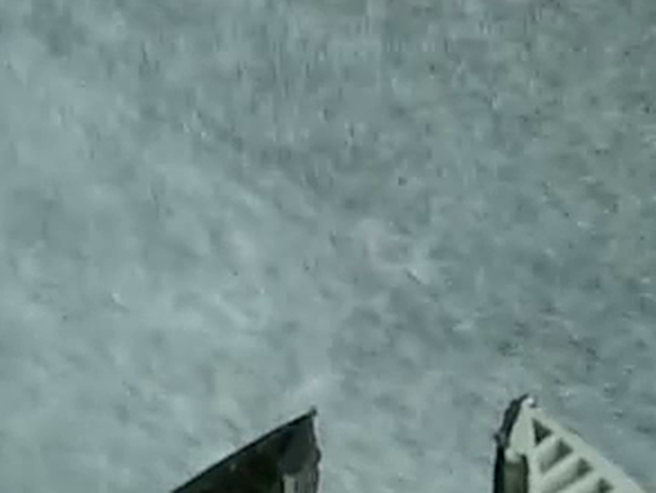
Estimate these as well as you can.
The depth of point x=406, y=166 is 18.9 centimetres.
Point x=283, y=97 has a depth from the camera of 18.7 centimetres.
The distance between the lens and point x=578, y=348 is 19.4 centimetres.
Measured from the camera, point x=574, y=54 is 18.4 centimetres away.
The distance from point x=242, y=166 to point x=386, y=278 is 3.4 centimetres.
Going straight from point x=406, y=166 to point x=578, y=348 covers 4.9 centimetres.
